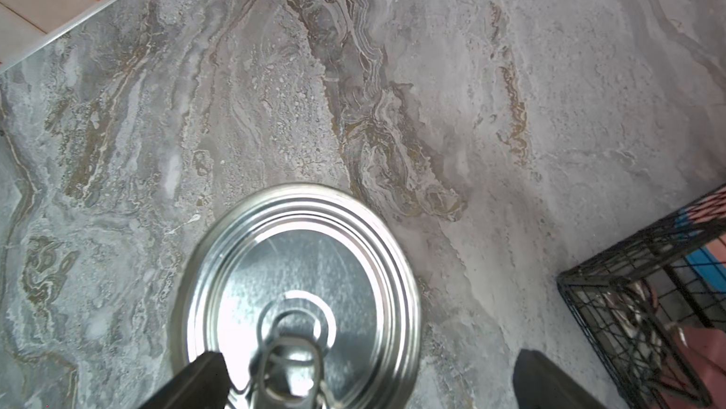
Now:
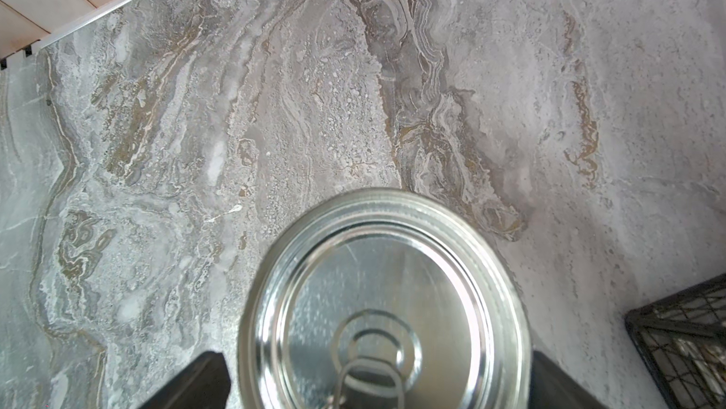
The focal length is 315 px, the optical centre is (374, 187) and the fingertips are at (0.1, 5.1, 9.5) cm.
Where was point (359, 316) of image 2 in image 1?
[280, 300]
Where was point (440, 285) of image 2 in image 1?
[349, 264]
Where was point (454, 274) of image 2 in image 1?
[361, 254]
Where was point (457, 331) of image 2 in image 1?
[365, 303]
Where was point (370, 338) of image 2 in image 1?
[291, 318]
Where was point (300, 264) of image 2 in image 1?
[225, 260]
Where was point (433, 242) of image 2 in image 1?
[342, 227]
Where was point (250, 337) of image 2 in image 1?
[183, 332]
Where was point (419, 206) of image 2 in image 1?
[326, 197]
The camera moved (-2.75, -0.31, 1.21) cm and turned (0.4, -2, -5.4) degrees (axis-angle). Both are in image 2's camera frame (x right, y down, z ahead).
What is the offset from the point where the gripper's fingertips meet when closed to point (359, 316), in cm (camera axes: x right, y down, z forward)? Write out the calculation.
In image 1: (280, 300)
Lens distortion: small
Without the rotation = (280, 300) rotated by (-0.4, 2, 5.4) degrees = (281, 293)
Shift in x = 281 − 359 = -78 px
Pixels from centre = 281 − 374 = -93 px
Depth = (focal length × move right − pixels from centre × move ahead) / shift = (315 × (-2.75) − (-93) × 1.21) / (-78) = (-866.25 − (-112.53)) / (-78) = -753.72 / (-78) = 9.7 cm
Right of the camera ≈ -0.5 cm
Down from the camera ≈ 3.7 cm
Offset = (right, down, depth) − fingertips = (-0.5, 3.7, 9.7) − (0.1, 5.1, 9.5) = (-0.6, -1.4, 0.2) cm
Between the fingers? maybe
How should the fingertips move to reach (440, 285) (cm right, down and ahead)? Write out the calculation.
In image 1: (349, 264)
Lens distortion: small
Without the rotation = (349, 264) rotated by (-0.4, 2, 5.4) degrees = (353, 264)
Shift in x = 353 − 440 = -87 px
Pixels from centre = 353 − 374 = -21 px
Depth = (focal length × move right − pixels from centre × move ahead) / shift = (315 × (-2.75) − (-21) × 1.21) / (-87) = (-866.25 − (-25.41)) / (-87) = -840.84 / (-87) = 9.7 cm
Right of the camera ≈ 2.0 cm
Down from the camera ≈ 2.8 cm
Offset = (right, down, depth) − fingertips = (2.0, 2.8, 9.7) − (0.1, 5.1, 9.5) = (1.9, -2.3, 0.2) cm
Between the fingers? no
